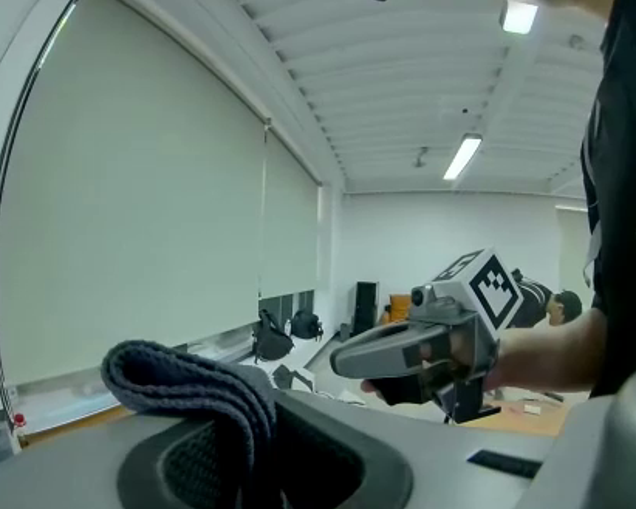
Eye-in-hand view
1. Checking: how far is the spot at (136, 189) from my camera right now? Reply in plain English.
In camera coordinates, the spot at (136, 189) has a depth of 33.9 inches.
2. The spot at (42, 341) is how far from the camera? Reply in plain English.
Looking through the camera, the spot at (42, 341) is about 16.3 inches away.
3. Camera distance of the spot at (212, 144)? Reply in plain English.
The spot at (212, 144) has a depth from the camera of 55.3 inches.
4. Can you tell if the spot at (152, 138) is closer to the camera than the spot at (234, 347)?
Yes.
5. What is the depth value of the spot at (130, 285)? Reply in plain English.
Looking through the camera, the spot at (130, 285) is about 31.8 inches away.
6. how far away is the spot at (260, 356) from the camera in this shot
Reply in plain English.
From where the picture was taken, the spot at (260, 356) is about 71.4 inches away.
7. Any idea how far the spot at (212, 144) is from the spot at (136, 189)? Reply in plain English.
The distance separating the spot at (212, 144) and the spot at (136, 189) is roughly 28.1 inches.
